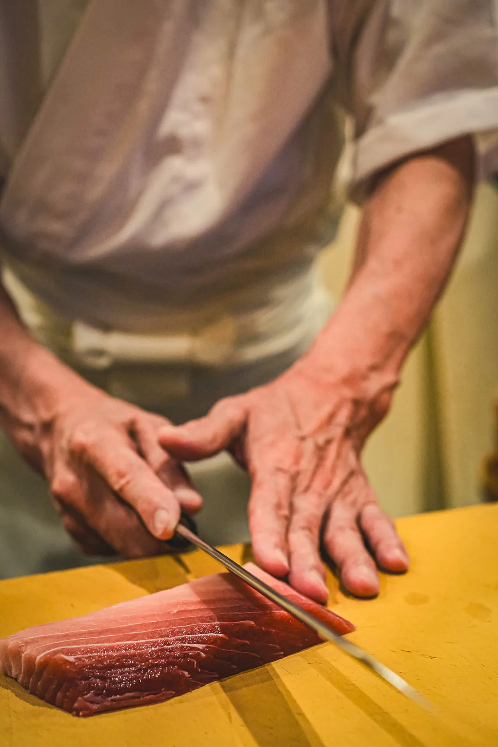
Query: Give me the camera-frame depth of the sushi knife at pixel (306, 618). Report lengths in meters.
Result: The sushi knife at pixel (306, 618) sits about 0.685 meters away.
